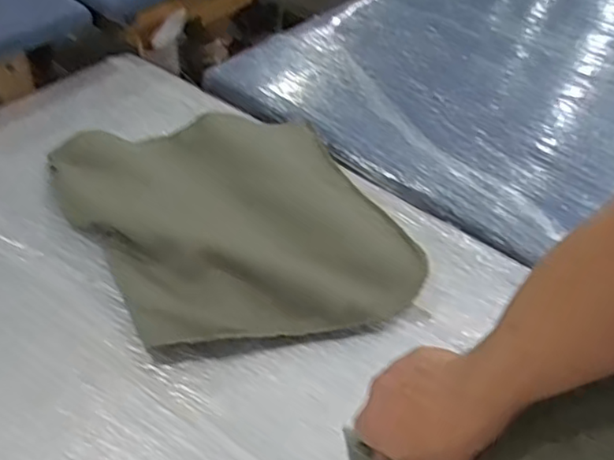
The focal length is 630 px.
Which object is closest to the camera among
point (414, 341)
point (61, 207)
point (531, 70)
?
point (414, 341)

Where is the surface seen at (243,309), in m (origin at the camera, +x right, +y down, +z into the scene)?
(-0.081, 0.101, 0.800)

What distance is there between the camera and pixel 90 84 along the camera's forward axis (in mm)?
1150

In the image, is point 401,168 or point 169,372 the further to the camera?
point 401,168

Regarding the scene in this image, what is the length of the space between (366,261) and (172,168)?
31.4cm

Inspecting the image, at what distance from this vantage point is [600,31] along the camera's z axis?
1418 mm

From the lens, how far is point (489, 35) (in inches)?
54.07

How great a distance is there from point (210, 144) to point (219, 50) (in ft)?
1.955

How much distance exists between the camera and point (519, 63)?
51.32 inches

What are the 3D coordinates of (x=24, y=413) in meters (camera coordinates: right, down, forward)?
(-0.319, 0.207, 0.706)

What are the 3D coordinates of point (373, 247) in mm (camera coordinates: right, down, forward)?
(88, 23, 829)

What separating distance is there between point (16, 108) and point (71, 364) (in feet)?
1.775

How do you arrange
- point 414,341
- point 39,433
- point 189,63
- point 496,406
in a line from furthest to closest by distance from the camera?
point 189,63 → point 414,341 → point 39,433 → point 496,406

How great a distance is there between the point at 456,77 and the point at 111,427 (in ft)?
3.008

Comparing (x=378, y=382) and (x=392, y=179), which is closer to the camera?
(x=378, y=382)

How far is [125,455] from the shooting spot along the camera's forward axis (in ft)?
2.238

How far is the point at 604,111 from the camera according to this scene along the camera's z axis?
1193mm

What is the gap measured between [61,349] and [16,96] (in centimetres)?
54.4

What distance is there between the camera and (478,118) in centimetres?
114.3

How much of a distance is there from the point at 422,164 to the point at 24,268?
0.622 meters

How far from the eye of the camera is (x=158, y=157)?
3.027ft

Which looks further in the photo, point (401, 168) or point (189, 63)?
point (189, 63)

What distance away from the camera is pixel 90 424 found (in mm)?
703
